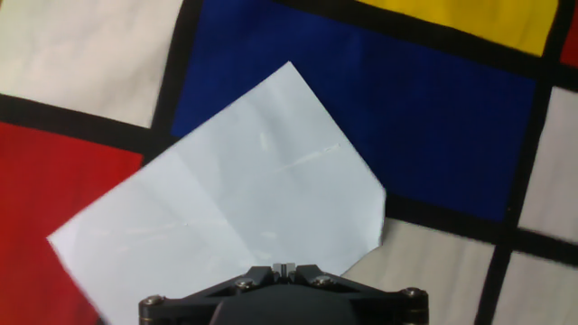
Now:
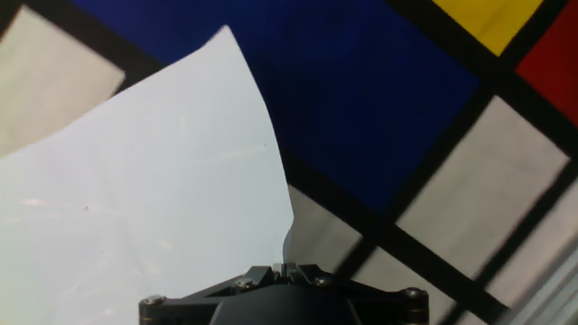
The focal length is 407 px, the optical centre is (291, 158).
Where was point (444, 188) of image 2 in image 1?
[546, 180]
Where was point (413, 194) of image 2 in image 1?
[521, 196]
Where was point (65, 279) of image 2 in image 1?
out of view
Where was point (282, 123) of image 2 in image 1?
[387, 176]
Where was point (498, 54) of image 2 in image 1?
[540, 55]
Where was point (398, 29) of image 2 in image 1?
[452, 66]
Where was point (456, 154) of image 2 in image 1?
[543, 148]
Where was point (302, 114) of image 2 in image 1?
[400, 163]
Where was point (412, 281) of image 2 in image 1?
[552, 274]
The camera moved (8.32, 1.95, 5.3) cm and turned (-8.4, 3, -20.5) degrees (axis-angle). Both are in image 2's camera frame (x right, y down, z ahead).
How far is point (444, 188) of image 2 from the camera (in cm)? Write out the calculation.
In image 1: (546, 180)
Lens distortion: small
Corrected for the turn = (546, 180) rotated by (8.4, -3, 20.5) degrees = (502, 202)
Shift in x = 502 - 444 = 58 px
Pixels from centre = 502 - 291 = 211 px
Depth = (focal length * move right - pixels from centre * move ahead) / shift = (407 * 8.32 - 211 * 5.3) / 58 = (3386.24 - 1118.3) / 58 = 2267.94 / 58 = 39.1 cm
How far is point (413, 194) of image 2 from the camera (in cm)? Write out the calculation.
In image 1: (521, 196)
Lens distortion: small
Corrected for the turn = (521, 196) rotated by (8.4, -3, 20.5) degrees = (474, 208)
Shift in x = 474 - 413 = 61 px
Pixels from centre = 474 - 291 = 183 px
Depth = (focal length * move right - pixels from centre * move ahead) / shift = (407 * 8.32 - 183 * 5.3) / 61 = (3386.24 - 969.9) / 61 = 2416.34 / 61 = 39.6 cm
